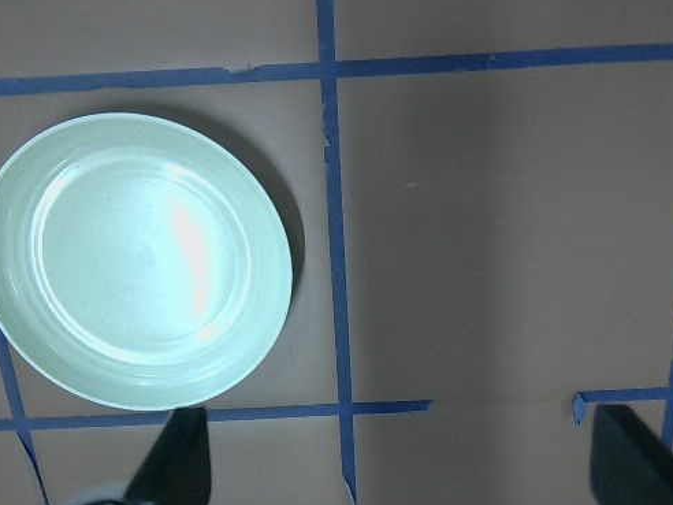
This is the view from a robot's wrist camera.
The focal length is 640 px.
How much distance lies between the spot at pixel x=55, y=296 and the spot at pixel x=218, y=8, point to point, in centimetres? Straight line: 21.3 centimetres.
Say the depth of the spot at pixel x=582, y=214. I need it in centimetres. It's 41.4 centimetres away.
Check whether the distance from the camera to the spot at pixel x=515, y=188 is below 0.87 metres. Yes.
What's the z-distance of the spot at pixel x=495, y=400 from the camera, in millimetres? Somewhere near 458 millimetres.
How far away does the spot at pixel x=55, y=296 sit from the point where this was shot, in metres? 0.427 metres, roughly.
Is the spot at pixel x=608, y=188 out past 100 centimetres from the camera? No.
